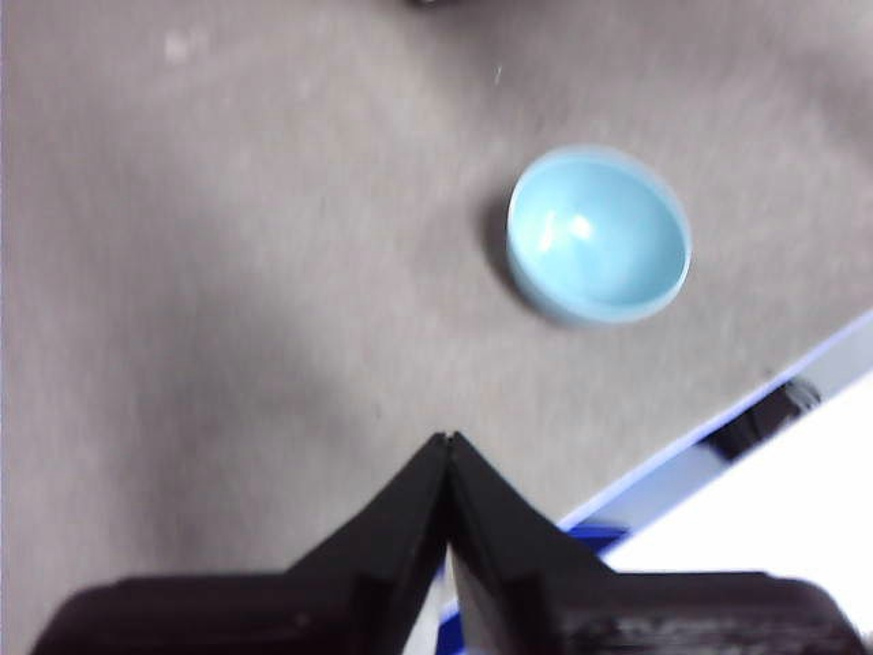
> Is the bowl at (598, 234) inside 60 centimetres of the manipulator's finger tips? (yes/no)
Yes.
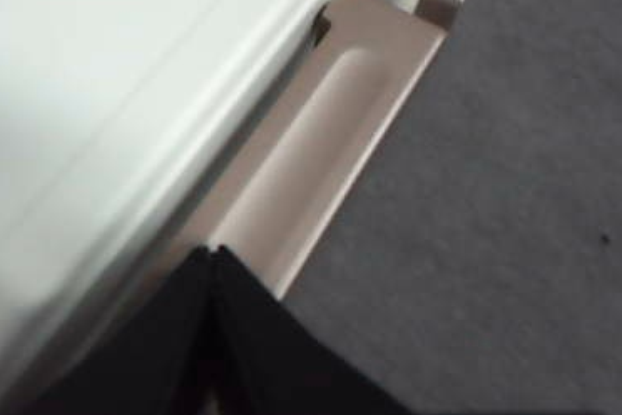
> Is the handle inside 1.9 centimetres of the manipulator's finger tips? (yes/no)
No.
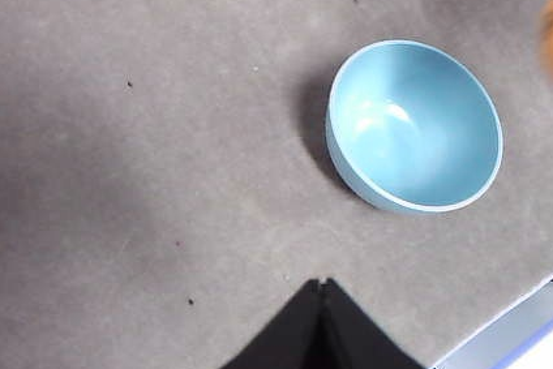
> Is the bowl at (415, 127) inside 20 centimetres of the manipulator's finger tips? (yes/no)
No.
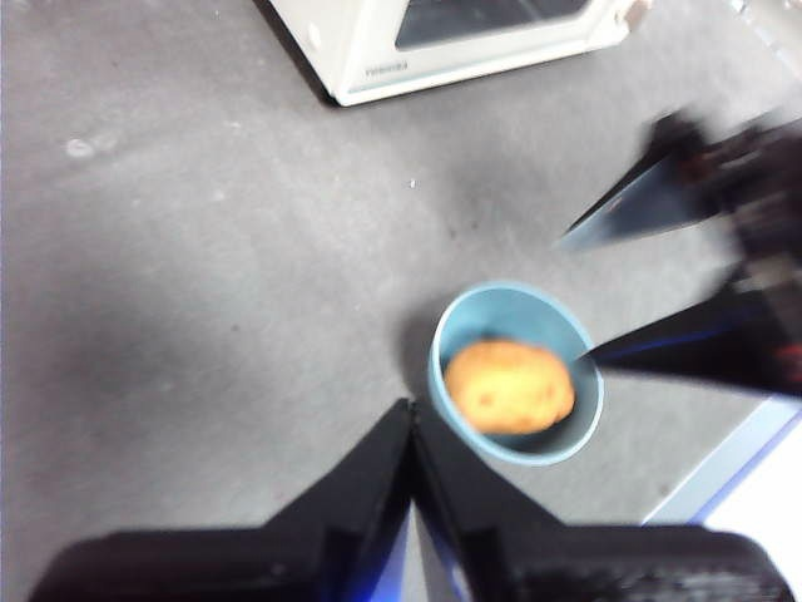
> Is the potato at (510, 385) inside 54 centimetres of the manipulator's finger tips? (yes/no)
Yes.
